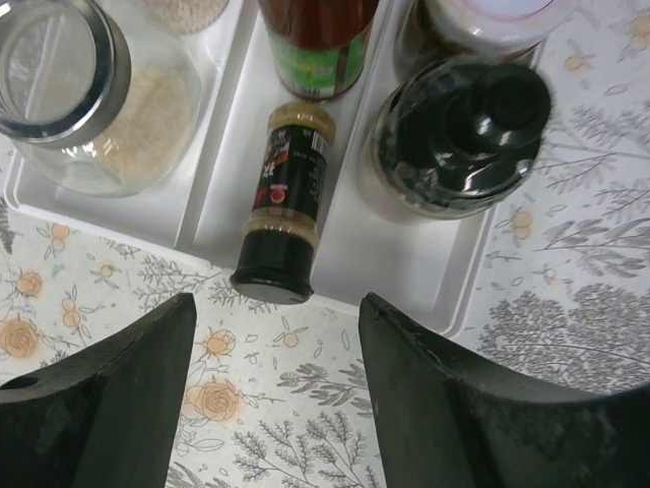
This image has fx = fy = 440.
How far am I from the small black-capped jar at pixel <280, 229>, measured at the fingertips in centimetres? A rough figure will do.

~7 centimetres

How far is the tray at pixel <403, 261> laterally from where the fingertips are in centimetres? A rough figure will do.

Right 8 centimetres

Along the approach vector, what's the offset from the TCP to the tray at pixel <403, 261> in centimetres? A rough figure will do.

~9 centimetres

